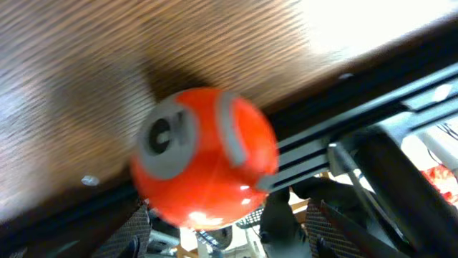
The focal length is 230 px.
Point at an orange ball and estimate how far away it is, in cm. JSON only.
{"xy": [205, 155], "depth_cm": 7.4}
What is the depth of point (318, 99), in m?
0.126
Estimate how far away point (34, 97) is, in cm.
9.5
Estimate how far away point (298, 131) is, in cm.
12.1
